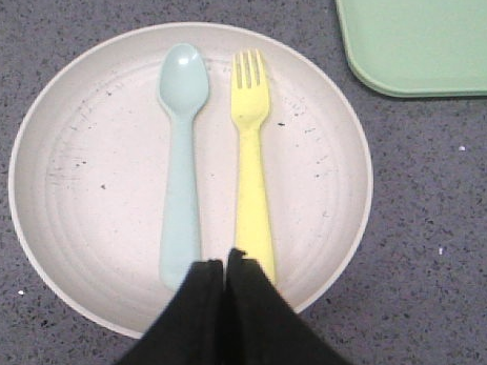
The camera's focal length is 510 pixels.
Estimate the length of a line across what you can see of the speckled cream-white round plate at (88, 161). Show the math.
Actual span ≈ 19.6 cm
Edge pixels: (9, 203), (368, 145)
Span in the image = √((368 - 9)² + (203 - 145)²) = 364 px
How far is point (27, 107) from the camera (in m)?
0.327
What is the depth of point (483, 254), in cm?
29.3
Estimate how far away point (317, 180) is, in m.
0.308
